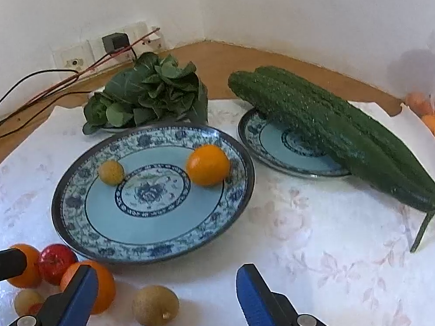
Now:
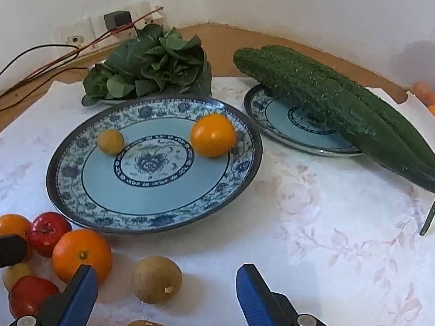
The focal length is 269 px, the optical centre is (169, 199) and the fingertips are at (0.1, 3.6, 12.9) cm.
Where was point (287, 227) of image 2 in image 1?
[278, 252]
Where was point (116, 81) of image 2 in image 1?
[115, 109]
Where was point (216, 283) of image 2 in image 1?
[210, 307]
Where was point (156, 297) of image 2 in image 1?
[155, 323]
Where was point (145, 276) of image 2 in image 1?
[145, 304]
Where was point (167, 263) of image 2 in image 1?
[165, 291]
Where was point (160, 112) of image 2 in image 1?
[158, 141]
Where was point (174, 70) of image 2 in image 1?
[171, 97]
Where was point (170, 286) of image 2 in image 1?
[167, 312]
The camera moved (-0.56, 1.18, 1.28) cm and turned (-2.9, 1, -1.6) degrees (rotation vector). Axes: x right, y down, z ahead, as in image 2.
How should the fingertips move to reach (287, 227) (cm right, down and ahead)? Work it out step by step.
Match in image 1: (278, 252)
Lens distortion: large, but it mostly cancels out here
Corrected for the turn = (278, 252) rotated by (2.9, -1, 1.6) degrees = (270, 241)
Parallax in x = 270 - 287 = -17 px
Pixels from centre = 270 - 169 = 101 px
Depth = (focal length × move right - pixels from centre × move ahead) / parallax = (269 × (-0.56) - 101 × 1.28) / (-17) = (-150.64 - 129.28) / (-17) = -279.92 / (-17) = 16.5 cm
Right of the camera ≈ 7.8 cm
Down from the camera ≈ 1.8 cm
From the fingertips = (right, down, depth) - fingertips = (7.8, 1.8, 16.5) - (0.1, 3.6, 12.9) = (7.7, -1.8, 3.6) cm
If I closed now, would that point be between the fingertips? no
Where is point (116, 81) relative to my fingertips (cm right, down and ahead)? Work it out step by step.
Match in image 1: (115, 109)
Lens distortion: too large to triangulate
Depth ≈ 27.6 cm
Right of the camera ≈ -5.9 cm
Down from the camera ≈ -13.3 cm
From the fingertips = (right, down, depth) - fingertips = (-5.9, -13.3, 27.6) - (0.1, 3.6, 12.9) = (-6.0, -16.9, 14.7) cm
If I closed now, would that point be between the fingertips? no
